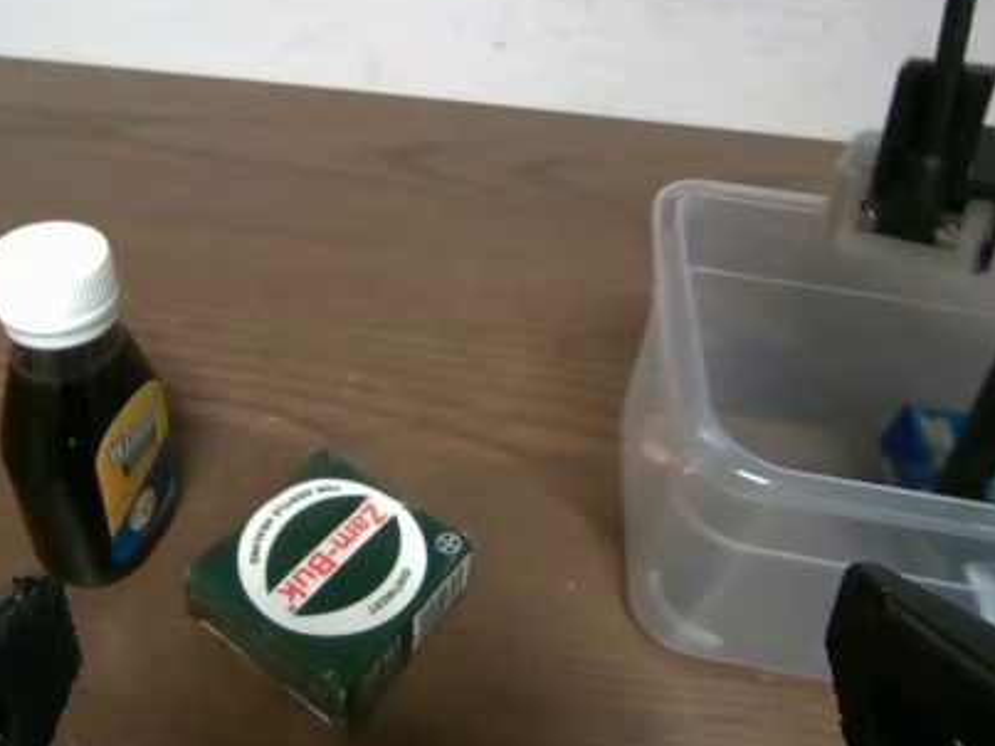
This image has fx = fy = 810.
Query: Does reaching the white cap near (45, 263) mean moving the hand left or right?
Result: That's left.
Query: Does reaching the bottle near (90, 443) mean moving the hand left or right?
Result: That's left.
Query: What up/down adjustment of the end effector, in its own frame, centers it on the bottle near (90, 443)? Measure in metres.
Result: The gripper's vertical error to the bottle near (90, 443), expressed in its own frame, is 0.052 metres down.
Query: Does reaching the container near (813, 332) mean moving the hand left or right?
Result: That's right.
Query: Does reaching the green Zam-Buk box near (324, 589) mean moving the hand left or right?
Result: That's left.
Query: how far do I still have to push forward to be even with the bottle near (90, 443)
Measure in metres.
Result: 0.112 metres ahead.
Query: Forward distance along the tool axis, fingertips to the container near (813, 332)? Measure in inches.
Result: Close to 8.4 inches.
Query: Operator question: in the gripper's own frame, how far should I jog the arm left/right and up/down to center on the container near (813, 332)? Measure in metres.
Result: The alignment correction needed for the container near (813, 332) in the end effector's frame is 0.151 metres to the right and 0.068 metres down.
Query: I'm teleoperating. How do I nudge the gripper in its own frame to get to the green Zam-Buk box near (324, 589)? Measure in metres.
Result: It's 0.031 metres to the left, 0.096 metres down and 0.103 metres forward in the gripper's frame.
